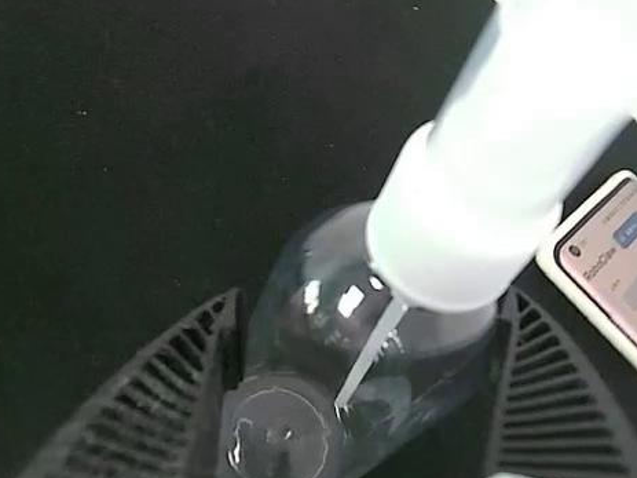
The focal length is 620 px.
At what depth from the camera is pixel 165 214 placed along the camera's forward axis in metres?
0.206

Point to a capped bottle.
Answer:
[295,367]

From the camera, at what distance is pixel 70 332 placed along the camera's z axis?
18.0 centimetres

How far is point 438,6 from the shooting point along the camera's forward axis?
0.994 feet

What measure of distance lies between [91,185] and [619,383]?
194 mm

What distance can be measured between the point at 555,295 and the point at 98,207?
166mm

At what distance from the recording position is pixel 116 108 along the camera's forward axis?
22.1 centimetres

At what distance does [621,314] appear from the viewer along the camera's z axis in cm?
23.4

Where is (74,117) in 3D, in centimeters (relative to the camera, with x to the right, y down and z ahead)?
(-8.3, -4.1, 21.4)

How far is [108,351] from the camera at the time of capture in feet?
0.590

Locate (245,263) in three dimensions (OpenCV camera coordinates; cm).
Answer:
(-2.4, 0.8, 20.6)

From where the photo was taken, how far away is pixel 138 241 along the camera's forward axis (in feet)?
0.652

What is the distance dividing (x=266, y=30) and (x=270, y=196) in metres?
0.080

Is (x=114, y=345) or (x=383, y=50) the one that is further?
(x=383, y=50)

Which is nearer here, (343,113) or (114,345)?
(114,345)

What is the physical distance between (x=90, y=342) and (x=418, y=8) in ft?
0.703

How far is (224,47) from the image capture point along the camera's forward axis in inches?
9.75
